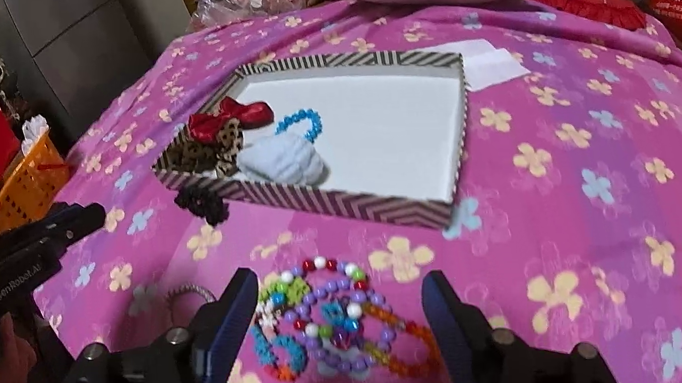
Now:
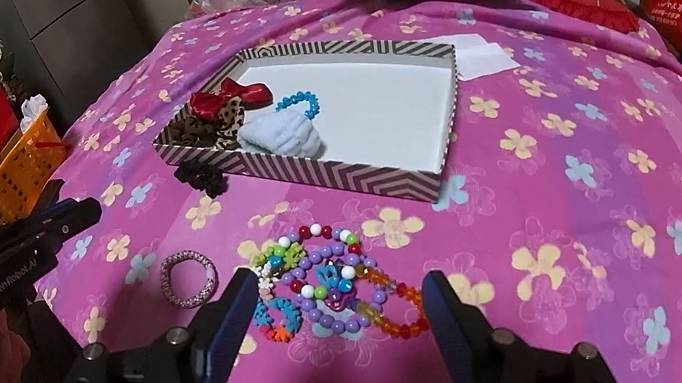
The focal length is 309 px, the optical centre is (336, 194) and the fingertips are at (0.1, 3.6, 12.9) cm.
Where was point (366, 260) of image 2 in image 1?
[373, 297]
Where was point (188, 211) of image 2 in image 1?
[189, 240]
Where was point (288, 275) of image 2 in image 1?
[291, 313]
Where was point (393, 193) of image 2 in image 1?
[401, 221]
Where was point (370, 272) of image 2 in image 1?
[377, 310]
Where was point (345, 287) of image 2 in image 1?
[351, 325]
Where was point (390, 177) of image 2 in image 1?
[397, 206]
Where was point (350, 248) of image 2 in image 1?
[356, 284]
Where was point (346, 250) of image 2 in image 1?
[352, 285]
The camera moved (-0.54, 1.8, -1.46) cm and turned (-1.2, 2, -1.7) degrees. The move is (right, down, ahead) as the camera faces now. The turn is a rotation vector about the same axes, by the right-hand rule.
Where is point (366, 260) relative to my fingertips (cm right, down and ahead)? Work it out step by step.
Same point in image 1: (373, 297)
Lens distortion: too large to triangulate
Depth by eye ≈ 21.4 cm
Right of the camera = (x − centre x) × depth ÷ focal length = (366 − 336) × 21.4 ÷ 309 = 2.1 cm
Down from the camera = (y − centre y) × depth ÷ focal length = (260 − 194) × 21.4 ÷ 309 = 4.6 cm
Offset = (right, down, depth) − fingertips = (2.1, 4.6, 21.4) − (0.1, 3.6, 12.9) = (2.0, 1.0, 8.5) cm
Between the fingers? no
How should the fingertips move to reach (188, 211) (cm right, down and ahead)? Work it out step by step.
Same point in image 1: (189, 240)
Lens distortion: too large to triangulate
Depth by eye ≈ 29.2 cm
Right of the camera ≈ -15.3 cm
Down from the camera ≈ 1.7 cm
Offset = (right, down, depth) − fingertips = (-15.3, 1.7, 29.2) − (0.1, 3.6, 12.9) = (-15.4, -1.9, 16.3) cm
Between the fingers? no
